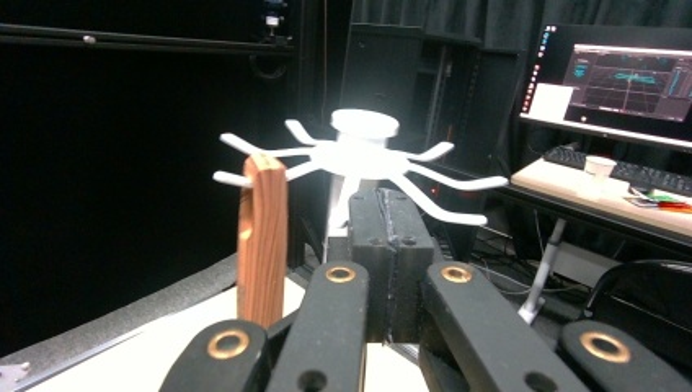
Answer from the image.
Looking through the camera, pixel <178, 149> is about 51 inches away.
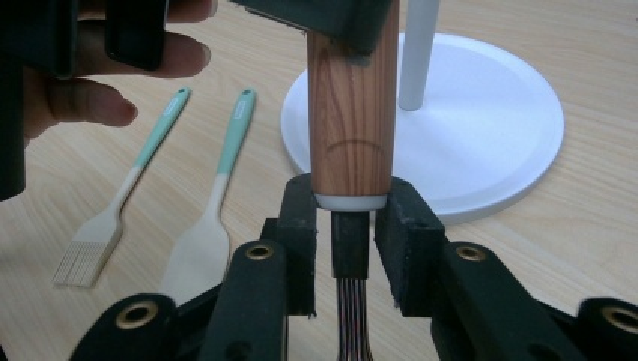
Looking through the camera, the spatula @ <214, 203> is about 9 inches away.
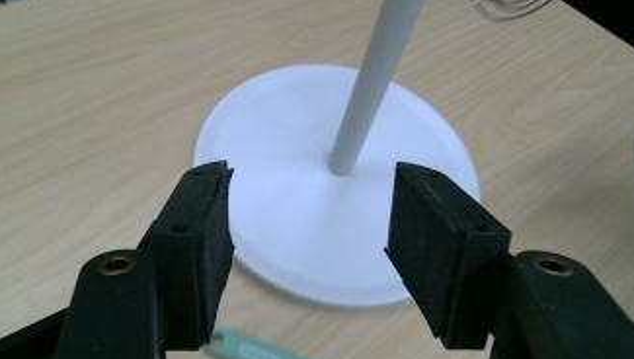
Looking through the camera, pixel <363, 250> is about 11 inches away.
